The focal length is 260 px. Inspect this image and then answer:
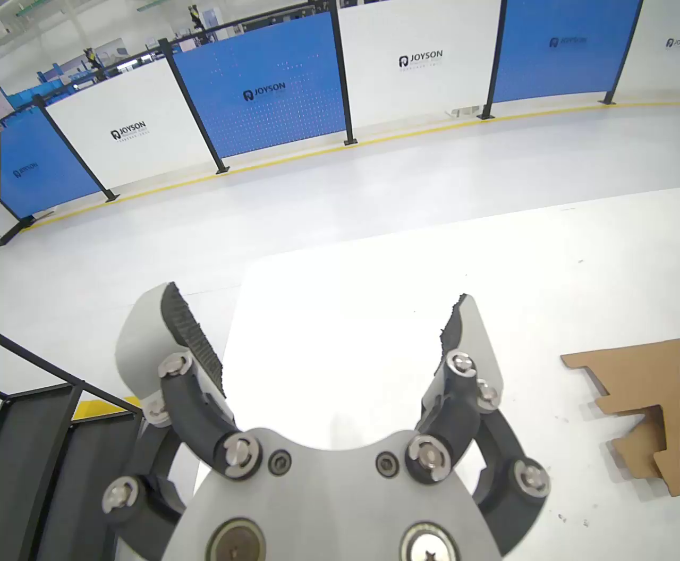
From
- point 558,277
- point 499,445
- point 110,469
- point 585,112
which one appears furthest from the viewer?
point 585,112

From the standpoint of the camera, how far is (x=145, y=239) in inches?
84.53

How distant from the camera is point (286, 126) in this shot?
2511 millimetres

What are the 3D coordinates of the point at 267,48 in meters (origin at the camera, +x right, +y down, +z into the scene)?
(-0.538, -2.007, 2.037)

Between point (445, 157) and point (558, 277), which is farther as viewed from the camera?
point (445, 157)

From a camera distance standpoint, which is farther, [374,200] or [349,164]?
[349,164]

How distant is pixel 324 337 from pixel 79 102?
3.542 meters

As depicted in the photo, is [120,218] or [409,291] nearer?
[409,291]

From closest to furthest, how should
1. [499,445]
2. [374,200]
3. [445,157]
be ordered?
[499,445] < [374,200] < [445,157]

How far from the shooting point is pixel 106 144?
2512 millimetres

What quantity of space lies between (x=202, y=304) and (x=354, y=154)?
1999 millimetres

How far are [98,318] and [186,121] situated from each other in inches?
79.37

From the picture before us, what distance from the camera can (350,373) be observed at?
32.6cm

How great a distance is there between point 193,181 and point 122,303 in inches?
70.24

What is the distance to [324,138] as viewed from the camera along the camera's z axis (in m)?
2.678

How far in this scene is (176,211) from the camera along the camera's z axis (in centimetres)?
238.8

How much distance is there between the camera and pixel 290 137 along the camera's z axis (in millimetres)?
2594

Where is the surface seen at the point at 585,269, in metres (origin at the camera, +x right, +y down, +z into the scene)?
(0.385, -0.026, 0.363)

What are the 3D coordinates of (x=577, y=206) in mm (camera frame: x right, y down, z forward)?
(470, -152, 456)

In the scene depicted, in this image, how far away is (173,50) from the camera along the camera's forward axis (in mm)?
2020

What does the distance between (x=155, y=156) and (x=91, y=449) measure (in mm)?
2869

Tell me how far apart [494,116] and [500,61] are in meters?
0.498

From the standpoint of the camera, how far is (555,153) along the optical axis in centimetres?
193.1
